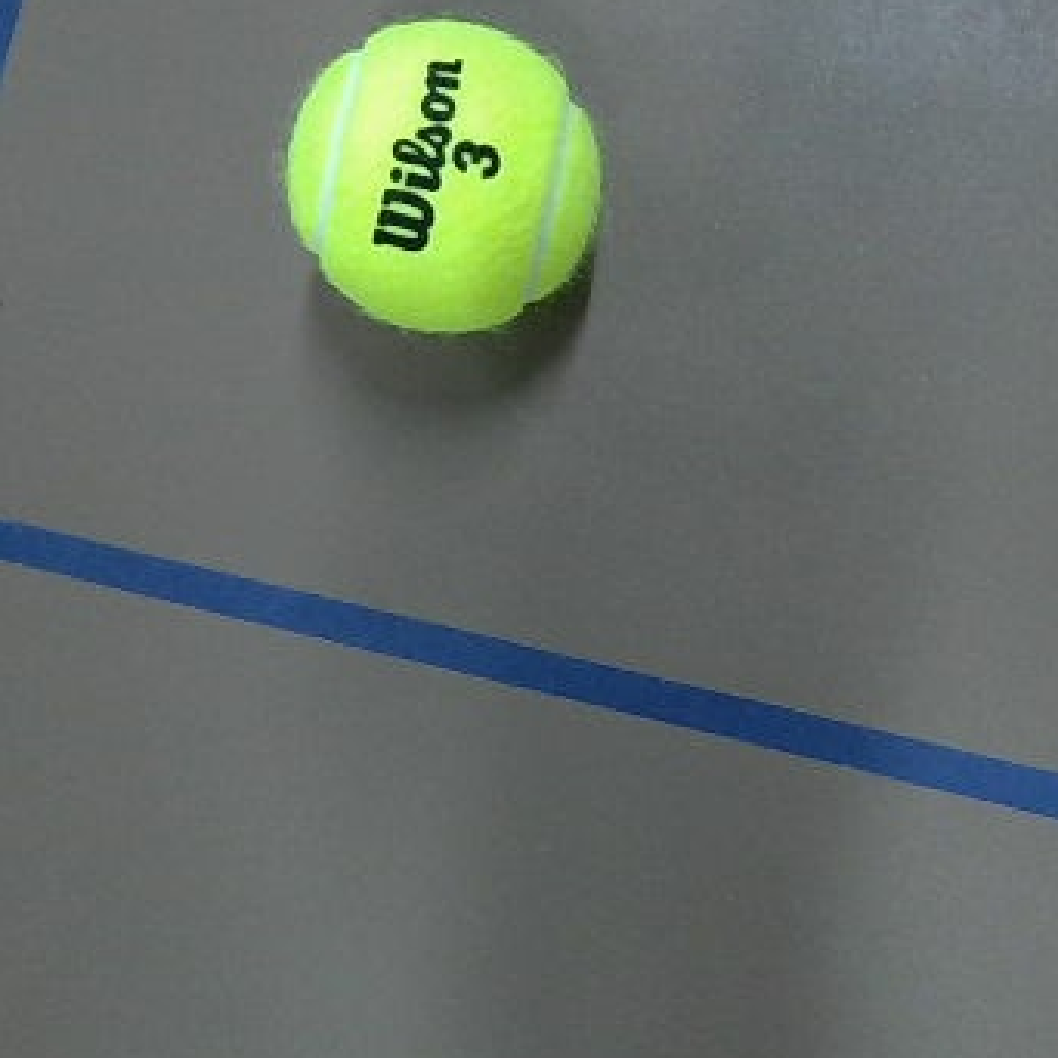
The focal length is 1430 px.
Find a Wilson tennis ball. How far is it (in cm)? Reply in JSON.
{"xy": [447, 162], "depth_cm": 29.2}
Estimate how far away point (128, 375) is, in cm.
36.0
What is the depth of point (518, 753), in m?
0.342
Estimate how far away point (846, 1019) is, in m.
0.330
